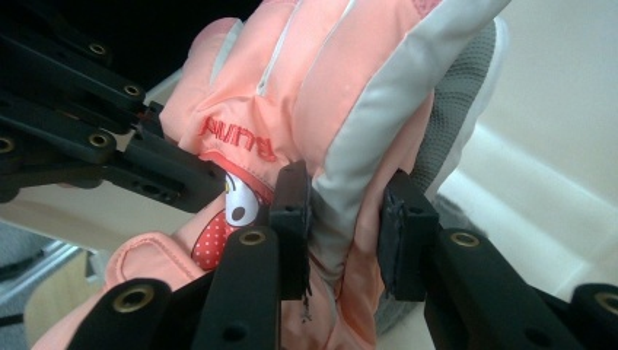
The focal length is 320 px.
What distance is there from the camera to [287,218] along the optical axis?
0.07 metres

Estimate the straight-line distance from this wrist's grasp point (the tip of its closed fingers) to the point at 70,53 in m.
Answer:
0.11

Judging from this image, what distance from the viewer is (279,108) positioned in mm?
99

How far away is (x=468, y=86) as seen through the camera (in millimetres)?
107

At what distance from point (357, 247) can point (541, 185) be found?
0.21 metres

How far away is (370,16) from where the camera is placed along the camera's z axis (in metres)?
0.08

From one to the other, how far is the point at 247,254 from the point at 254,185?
35 mm

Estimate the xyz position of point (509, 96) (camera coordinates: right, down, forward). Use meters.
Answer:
(0.142, -0.055, 0.223)

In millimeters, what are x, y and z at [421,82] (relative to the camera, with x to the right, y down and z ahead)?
(28, -22, 77)

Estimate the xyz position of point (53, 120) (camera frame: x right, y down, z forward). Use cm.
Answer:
(-7.7, -1.6, 9.5)

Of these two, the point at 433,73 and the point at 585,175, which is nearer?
the point at 433,73

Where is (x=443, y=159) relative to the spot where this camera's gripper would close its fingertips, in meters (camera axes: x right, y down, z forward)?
(0.040, -0.012, 0.001)

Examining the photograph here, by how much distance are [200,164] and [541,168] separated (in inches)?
9.75

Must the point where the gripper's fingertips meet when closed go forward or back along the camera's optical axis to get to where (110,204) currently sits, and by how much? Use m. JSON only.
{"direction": "forward", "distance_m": 0.074}

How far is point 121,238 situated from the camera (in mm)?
194

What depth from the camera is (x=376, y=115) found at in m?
0.08

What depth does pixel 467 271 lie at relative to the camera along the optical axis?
0.06 metres

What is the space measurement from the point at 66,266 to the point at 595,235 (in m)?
0.44

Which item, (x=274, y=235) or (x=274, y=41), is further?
(x=274, y=41)

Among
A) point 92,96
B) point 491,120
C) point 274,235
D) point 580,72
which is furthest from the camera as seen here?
point 491,120

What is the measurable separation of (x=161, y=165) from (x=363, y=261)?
75mm

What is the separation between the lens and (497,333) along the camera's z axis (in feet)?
0.15

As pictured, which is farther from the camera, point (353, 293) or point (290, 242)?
point (353, 293)

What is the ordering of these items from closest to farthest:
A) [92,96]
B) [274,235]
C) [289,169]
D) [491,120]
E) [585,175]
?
[274,235], [289,169], [92,96], [585,175], [491,120]

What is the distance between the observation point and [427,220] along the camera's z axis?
0.07 meters

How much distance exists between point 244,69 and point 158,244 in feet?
0.19

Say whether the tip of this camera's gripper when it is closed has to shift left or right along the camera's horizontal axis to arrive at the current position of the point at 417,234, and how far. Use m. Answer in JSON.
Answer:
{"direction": "right", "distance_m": 0.017}
